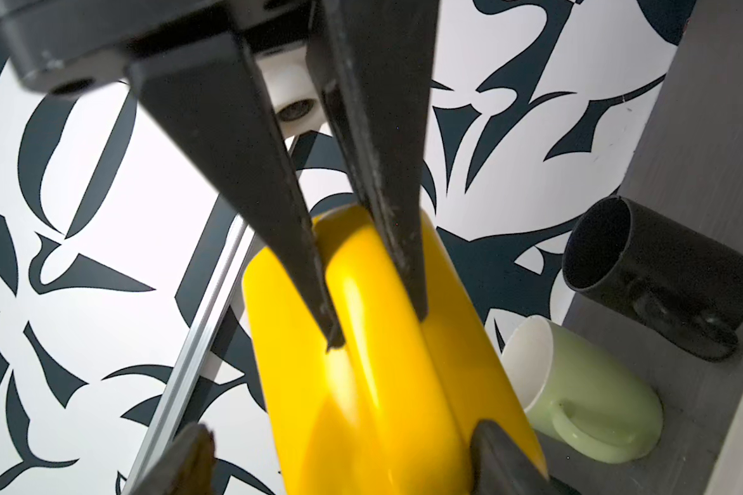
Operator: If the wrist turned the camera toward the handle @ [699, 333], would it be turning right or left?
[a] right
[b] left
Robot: a
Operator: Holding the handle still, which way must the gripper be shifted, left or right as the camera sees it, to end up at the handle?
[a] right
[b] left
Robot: a
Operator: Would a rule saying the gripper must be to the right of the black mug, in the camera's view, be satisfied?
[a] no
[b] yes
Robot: a
